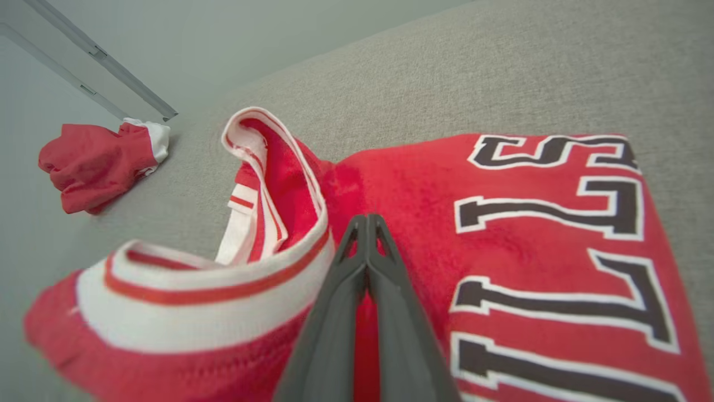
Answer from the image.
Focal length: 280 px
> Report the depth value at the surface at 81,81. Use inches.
28.4 inches
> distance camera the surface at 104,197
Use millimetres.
361 millimetres
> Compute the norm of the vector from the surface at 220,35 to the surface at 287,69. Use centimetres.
45.0 centimetres
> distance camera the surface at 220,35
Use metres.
0.667 metres
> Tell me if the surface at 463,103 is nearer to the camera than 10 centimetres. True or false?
false
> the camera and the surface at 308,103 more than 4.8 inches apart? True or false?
true
